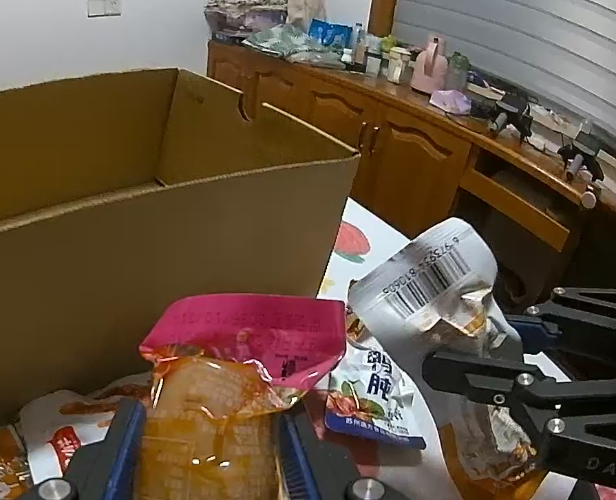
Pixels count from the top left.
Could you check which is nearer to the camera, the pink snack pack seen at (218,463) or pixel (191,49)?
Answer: The pink snack pack seen at (218,463).
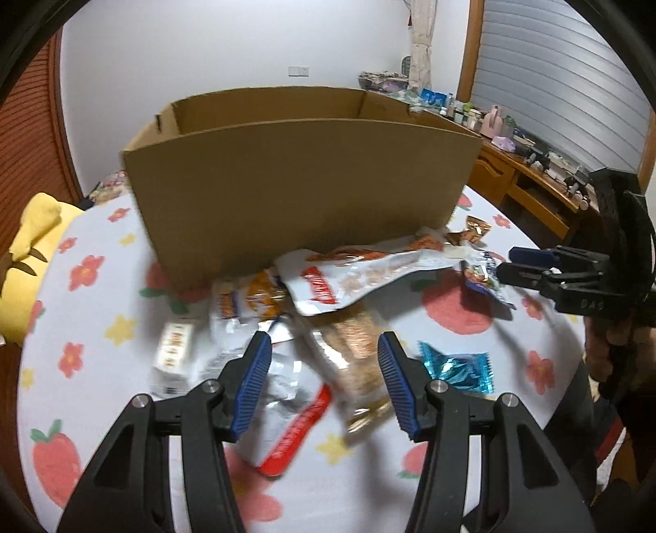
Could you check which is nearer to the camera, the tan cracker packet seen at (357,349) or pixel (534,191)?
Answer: The tan cracker packet seen at (357,349).
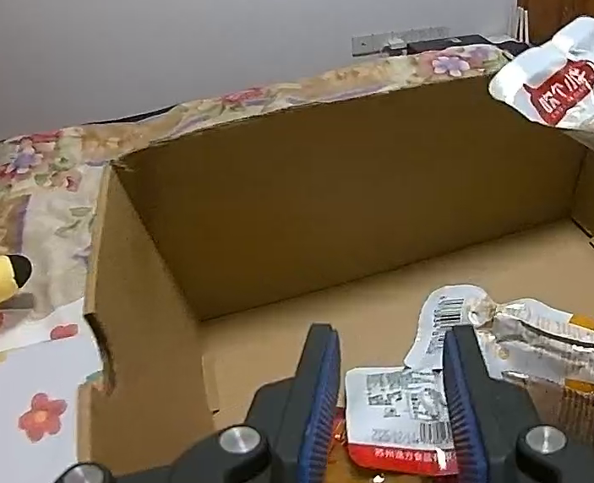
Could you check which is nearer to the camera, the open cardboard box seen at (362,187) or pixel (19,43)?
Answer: The open cardboard box seen at (362,187).
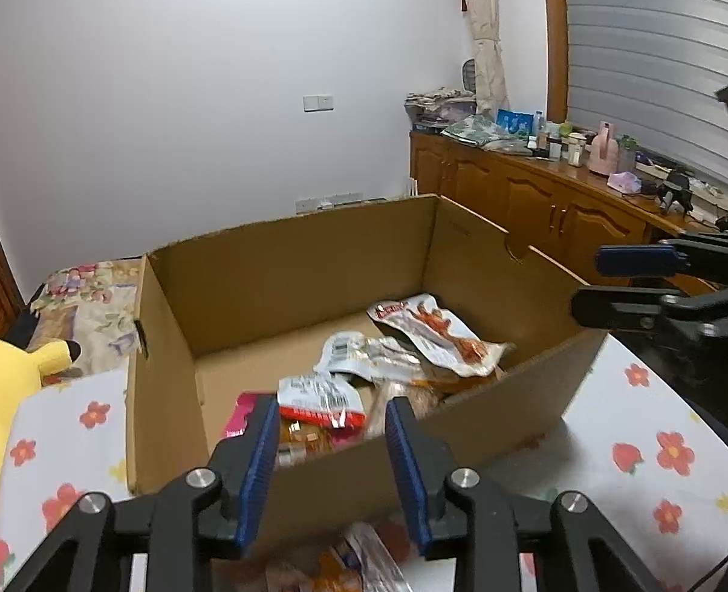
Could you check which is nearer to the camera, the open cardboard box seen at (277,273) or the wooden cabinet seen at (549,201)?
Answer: The open cardboard box.
